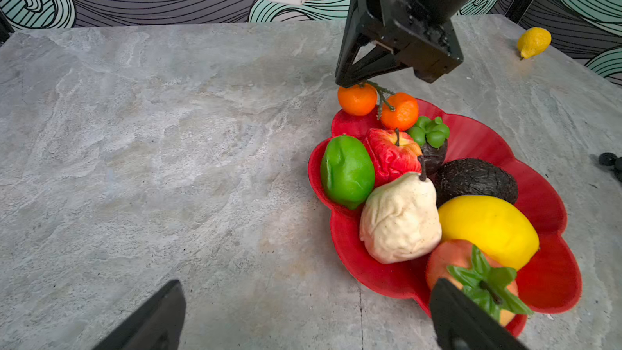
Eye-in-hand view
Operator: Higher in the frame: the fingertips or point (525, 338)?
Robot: The fingertips are higher in the frame.
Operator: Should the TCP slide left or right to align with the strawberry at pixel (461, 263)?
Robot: For the strawberry at pixel (461, 263), it's right.
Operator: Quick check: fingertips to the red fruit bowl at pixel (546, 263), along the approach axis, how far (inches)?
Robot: Estimated 3.9 inches.
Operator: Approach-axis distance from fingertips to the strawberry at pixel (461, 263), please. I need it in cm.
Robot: 6.9 centimetres or so.
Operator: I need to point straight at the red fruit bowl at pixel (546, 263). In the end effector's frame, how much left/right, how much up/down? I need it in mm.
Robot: The gripper should go 214 millimetres to the right and 109 millimetres down.
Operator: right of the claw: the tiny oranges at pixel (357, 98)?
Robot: yes
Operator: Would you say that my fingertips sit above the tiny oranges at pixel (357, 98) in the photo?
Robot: No.
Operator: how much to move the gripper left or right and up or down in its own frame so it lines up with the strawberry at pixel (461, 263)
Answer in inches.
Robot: To center the strawberry at pixel (461, 263) on the tool axis, the gripper moves 4.4 inches to the right and 2.8 inches down.
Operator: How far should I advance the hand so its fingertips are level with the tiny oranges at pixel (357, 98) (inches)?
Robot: Still 8.4 inches.
